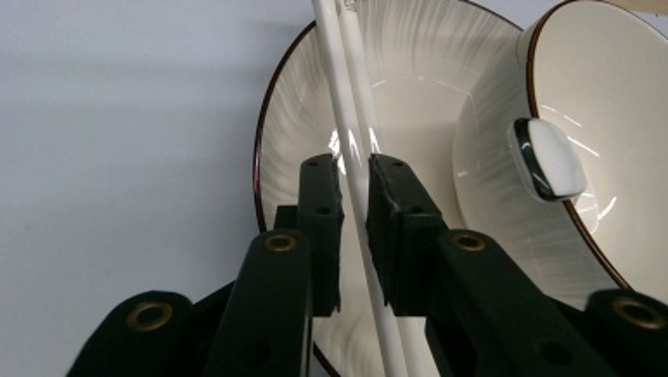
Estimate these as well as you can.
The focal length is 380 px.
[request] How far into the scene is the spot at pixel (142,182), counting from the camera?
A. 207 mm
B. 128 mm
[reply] B
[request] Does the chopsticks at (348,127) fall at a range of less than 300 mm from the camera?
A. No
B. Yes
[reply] B
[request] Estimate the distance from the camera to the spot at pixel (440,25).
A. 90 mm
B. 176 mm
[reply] B
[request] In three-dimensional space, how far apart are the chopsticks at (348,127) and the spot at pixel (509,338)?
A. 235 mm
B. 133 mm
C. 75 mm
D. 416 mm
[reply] C
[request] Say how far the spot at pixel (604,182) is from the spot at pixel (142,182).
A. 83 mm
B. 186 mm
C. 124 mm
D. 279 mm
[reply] B
